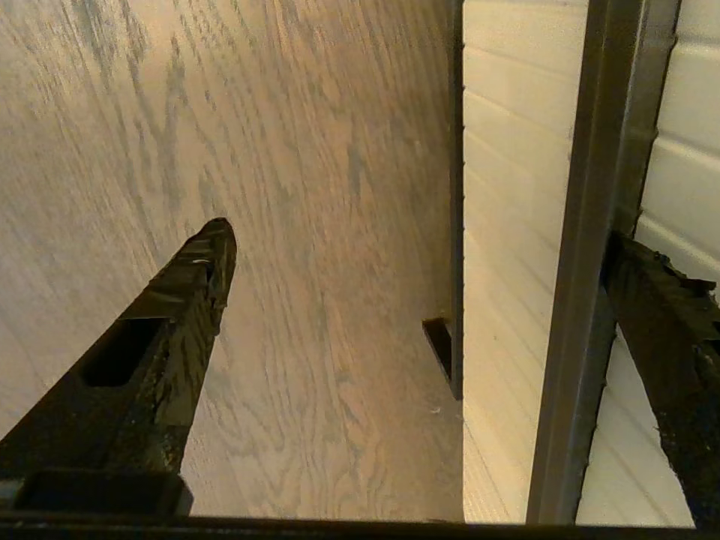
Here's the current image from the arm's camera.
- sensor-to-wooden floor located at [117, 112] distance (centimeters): 34
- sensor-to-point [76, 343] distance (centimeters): 42
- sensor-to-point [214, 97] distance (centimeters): 35
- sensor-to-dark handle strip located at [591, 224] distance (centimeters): 13
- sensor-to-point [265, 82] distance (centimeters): 35
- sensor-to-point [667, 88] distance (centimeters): 11
